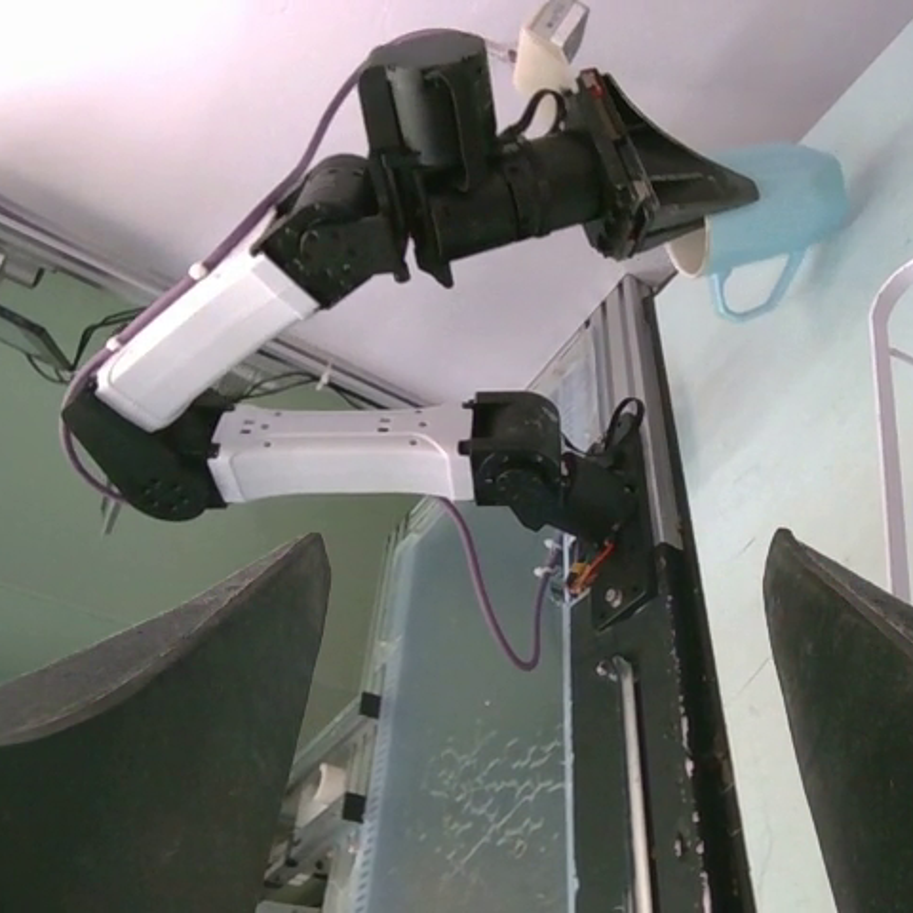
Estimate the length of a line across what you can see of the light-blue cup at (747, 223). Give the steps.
Real size ≈ 11.4 cm
Edge pixels: (707, 274), (809, 148)
Size in pixels = √((809 - 707)² + (274 - 148)²) = 162 px
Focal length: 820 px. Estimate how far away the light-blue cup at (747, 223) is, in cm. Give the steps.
Depth = focal length · real size / size in pixels = 820 · 11.4 / 162 = 57.7 cm
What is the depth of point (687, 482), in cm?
63.6
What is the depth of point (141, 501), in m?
0.589
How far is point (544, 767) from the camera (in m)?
0.629
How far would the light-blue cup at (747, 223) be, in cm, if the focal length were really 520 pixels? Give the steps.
Depth = focal length · real size / size in pixels = 520 · 11.4 / 162 = 36.6 cm
